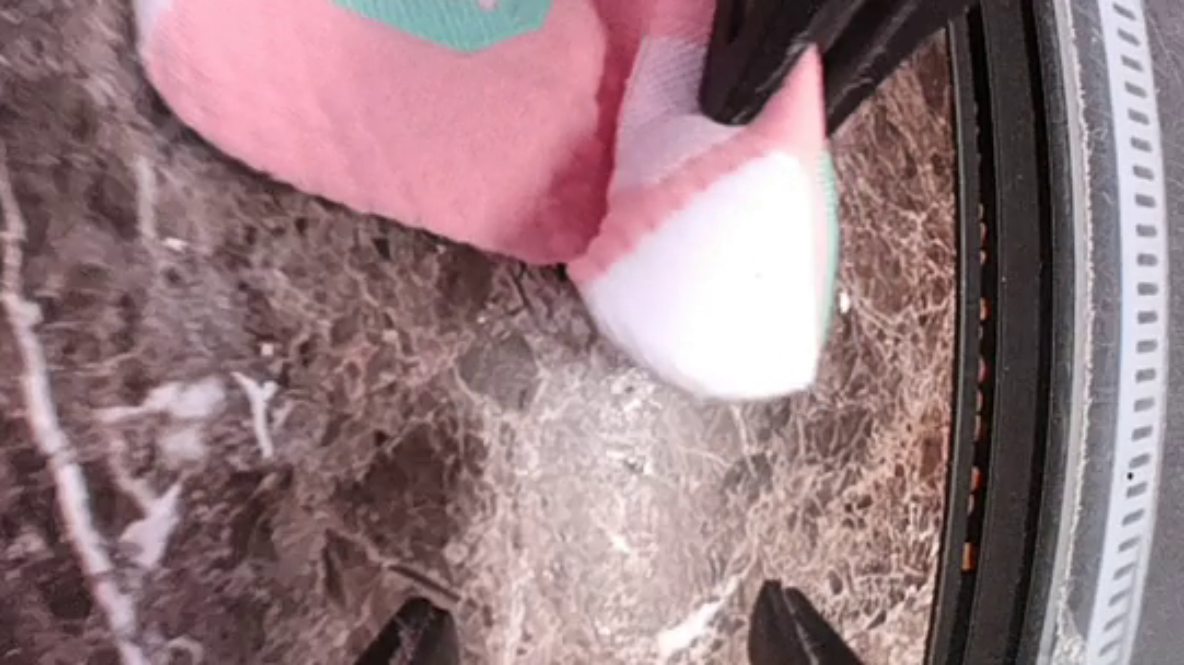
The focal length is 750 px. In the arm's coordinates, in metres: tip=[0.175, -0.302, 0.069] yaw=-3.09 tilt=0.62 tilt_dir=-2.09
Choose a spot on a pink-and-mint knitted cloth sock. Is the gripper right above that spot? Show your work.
Pink-and-mint knitted cloth sock: pixel (423, 31)
Where the gripper would land: (498, 512)
Error right in the picture ~ -0.018 m
Error up in the picture ~ 0.097 m
Picture right, in the arm's axes = (cos(yaw), sin(yaw)) = (cos(-3.09), sin(-3.09)) = (-0.999, -0.052)
Picture up, in the arm's axes = (-sin(yaw), cos(yaw)) = (0.052, -0.999)
Move = error right * picture right + error up * picture up = -0.018 * (-0.999, -0.052) + 0.097 * (0.052, -0.999) = (0.023, -0.096) m
Goal = tip + move = (0.175, -0.302) + (0.023, -0.096) = (0.198, -0.398) m
Length of the move = sqrt(0.023**2 + (-0.096)**2) = 0.099 m
Lined up (within 0.02 m)? 0.099 >= 0.02, so no
